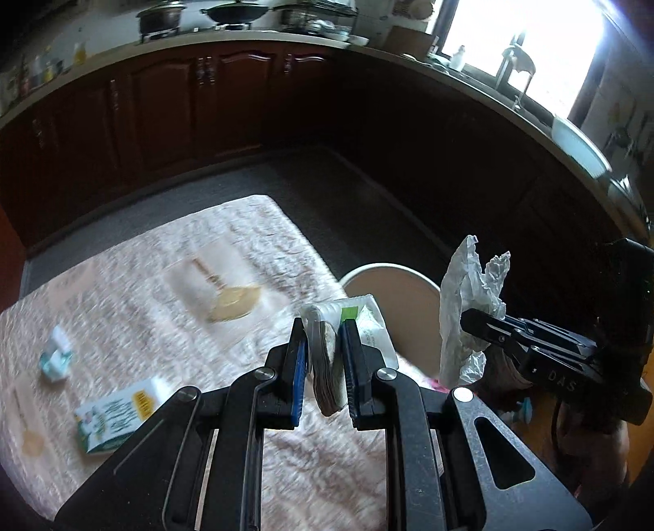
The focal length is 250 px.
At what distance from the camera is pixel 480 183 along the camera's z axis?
0.914m

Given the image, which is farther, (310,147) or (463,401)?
(310,147)

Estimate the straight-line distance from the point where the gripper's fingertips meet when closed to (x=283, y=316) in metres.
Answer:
0.153

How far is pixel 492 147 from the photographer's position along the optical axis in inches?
30.93

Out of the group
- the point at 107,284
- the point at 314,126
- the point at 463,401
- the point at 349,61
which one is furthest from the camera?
the point at 314,126

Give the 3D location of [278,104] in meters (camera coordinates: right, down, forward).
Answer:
(-0.246, -0.896, 1.156)

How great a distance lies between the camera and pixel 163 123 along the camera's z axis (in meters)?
0.837

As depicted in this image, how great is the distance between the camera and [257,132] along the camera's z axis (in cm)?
122.9

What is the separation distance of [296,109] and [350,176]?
538mm

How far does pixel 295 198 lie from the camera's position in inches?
50.03

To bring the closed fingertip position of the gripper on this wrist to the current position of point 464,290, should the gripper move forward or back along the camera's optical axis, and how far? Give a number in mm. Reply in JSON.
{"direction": "forward", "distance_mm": 28}

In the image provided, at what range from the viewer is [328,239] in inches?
44.89

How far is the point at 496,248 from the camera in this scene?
0.978m

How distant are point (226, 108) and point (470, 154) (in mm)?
1162

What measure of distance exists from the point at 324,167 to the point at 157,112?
1.049 metres

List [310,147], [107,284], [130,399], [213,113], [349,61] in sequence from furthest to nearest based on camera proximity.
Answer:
[310,147]
[349,61]
[213,113]
[107,284]
[130,399]

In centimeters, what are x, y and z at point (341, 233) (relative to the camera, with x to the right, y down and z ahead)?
(8.2, -16.4, 118.0)

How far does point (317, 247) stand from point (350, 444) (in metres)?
0.951

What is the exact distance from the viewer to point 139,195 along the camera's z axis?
39.85 inches

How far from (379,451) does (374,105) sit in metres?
1.451

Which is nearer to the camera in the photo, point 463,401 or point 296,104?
point 463,401

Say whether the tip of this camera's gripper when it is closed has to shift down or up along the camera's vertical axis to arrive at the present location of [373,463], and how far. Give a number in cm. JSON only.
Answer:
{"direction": "down", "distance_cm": 13.1}

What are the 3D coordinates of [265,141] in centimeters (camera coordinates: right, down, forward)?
(-33.6, -73.9, 130.6)

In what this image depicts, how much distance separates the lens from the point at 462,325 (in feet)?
0.517

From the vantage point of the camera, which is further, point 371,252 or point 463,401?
point 371,252

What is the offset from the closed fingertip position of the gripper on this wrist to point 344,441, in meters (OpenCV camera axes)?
(0.019, 0.120, 0.056)

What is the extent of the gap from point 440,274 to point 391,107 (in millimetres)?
894
